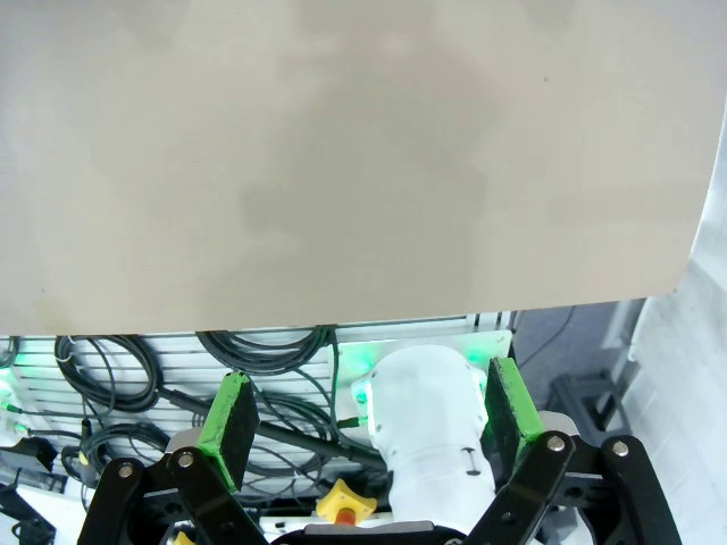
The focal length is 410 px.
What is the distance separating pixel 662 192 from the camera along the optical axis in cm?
26.7

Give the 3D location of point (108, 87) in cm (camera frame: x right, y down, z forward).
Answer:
(-16.5, -12.6, 20.9)

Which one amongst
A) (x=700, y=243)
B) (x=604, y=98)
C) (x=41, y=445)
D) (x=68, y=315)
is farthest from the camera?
(x=700, y=243)

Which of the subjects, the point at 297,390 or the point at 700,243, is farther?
the point at 700,243

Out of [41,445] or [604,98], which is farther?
[41,445]

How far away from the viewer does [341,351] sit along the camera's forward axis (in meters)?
0.523

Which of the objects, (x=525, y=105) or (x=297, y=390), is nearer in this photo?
(x=525, y=105)

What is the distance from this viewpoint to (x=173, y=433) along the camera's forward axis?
0.620 m

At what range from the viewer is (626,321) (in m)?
1.565

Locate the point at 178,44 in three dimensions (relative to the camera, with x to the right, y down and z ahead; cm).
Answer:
(-11.1, -14.3, 20.1)

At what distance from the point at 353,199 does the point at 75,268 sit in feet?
0.766

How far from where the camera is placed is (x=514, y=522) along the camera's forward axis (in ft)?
0.220

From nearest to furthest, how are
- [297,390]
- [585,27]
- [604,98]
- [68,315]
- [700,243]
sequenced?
[585,27] → [604,98] → [68,315] → [297,390] → [700,243]

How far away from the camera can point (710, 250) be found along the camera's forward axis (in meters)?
1.016

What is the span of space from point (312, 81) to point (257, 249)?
0.121 metres

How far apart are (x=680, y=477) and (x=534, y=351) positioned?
889 millimetres

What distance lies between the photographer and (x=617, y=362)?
170.1 cm

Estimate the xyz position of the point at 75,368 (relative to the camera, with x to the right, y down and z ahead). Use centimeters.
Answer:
(-45.2, 13.4, 52.5)

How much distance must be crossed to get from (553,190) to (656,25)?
0.153 m

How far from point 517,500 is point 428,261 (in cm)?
23.0

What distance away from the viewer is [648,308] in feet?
4.624

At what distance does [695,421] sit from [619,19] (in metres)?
1.589

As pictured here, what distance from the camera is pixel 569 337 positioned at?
63.03 inches
